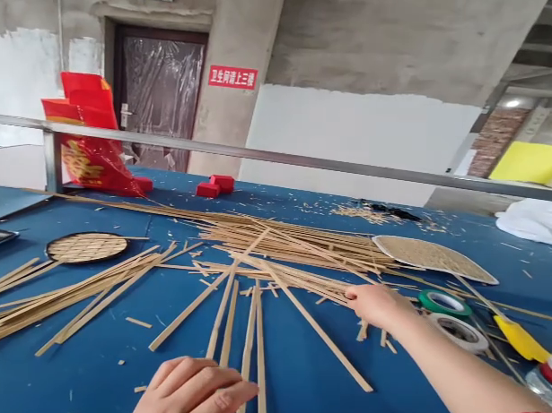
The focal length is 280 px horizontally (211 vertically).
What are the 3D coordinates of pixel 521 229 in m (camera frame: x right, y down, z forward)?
(0.921, 0.114, 1.314)

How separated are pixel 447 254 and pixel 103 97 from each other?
3.488 feet

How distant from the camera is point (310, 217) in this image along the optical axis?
954mm

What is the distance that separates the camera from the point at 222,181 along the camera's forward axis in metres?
1.007

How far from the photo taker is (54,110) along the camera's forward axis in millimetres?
603

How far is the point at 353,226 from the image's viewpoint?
3.097ft

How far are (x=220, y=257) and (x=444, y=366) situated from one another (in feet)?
1.204

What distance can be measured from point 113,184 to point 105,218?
18.2 cm

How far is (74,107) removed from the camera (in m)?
0.618

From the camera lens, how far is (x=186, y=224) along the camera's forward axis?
2.254 feet

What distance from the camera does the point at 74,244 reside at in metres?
0.483

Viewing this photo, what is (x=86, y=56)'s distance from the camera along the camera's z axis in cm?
223.7

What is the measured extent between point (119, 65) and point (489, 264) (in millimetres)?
3333

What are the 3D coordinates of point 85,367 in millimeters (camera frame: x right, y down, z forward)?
(-203, 230, 276)

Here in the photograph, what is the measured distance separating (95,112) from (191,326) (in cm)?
70.6

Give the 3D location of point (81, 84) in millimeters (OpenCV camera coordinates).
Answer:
(-515, -436, 647)

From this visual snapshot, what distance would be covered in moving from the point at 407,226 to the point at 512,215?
1.965ft

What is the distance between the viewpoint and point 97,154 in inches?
26.53
